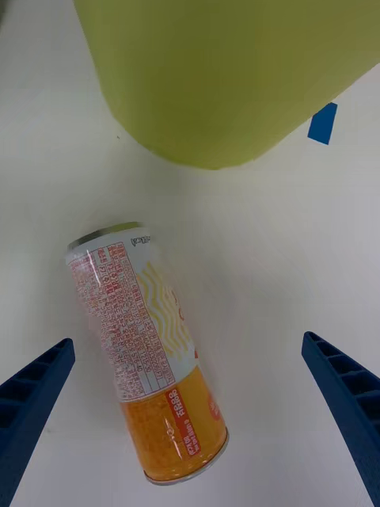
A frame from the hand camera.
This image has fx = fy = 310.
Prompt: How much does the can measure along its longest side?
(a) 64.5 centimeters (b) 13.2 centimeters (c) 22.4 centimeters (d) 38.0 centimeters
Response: (b) 13.2 centimeters

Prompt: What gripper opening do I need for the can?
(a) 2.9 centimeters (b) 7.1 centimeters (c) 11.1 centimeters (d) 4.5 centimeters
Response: (d) 4.5 centimeters

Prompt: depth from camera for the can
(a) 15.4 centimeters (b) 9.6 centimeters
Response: (a) 15.4 centimeters

